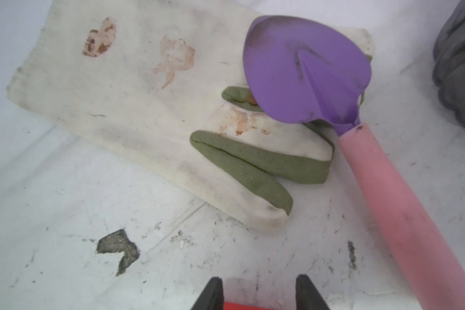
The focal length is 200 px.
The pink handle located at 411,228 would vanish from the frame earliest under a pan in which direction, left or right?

Left.

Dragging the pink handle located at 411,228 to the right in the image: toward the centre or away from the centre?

Away from the centre.

